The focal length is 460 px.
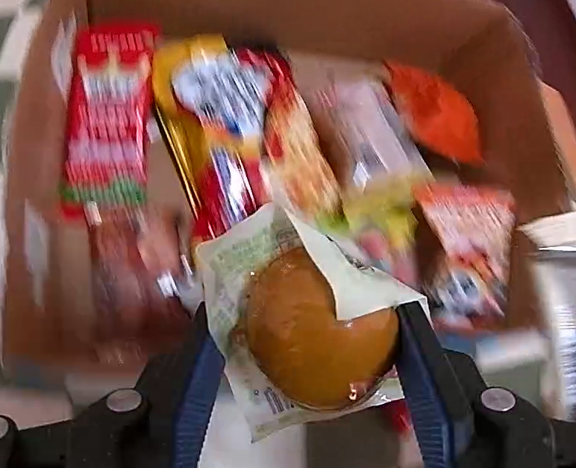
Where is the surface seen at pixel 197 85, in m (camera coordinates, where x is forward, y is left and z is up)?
(0.298, 0.062, 0.100)

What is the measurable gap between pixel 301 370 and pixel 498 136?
298 mm

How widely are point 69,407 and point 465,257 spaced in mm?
292

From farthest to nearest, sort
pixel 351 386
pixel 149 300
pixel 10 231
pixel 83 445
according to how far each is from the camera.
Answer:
pixel 149 300, pixel 10 231, pixel 351 386, pixel 83 445

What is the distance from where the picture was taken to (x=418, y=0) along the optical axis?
299mm

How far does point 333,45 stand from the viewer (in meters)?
0.350

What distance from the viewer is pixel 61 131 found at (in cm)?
27.0

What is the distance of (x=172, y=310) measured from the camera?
277 millimetres

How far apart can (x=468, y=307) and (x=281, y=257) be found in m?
0.246

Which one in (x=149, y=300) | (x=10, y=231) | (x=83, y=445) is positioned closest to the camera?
(x=83, y=445)

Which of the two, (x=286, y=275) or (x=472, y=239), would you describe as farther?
(x=472, y=239)

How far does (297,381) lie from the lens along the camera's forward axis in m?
0.104

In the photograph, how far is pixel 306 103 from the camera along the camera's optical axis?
0.331 meters

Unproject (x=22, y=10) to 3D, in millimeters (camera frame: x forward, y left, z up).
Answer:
(312, 230, 183)

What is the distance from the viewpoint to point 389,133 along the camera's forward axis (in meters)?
0.325

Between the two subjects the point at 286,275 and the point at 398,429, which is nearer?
the point at 286,275

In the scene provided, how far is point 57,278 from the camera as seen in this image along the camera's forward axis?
0.883 ft

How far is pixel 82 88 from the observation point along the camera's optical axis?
0.278 metres

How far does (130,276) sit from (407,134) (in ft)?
0.713

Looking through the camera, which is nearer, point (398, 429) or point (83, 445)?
point (83, 445)

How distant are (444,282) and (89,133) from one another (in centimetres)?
26.3

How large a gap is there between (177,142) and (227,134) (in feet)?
0.112

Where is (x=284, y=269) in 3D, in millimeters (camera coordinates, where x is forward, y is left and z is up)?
(110, 1, -8)
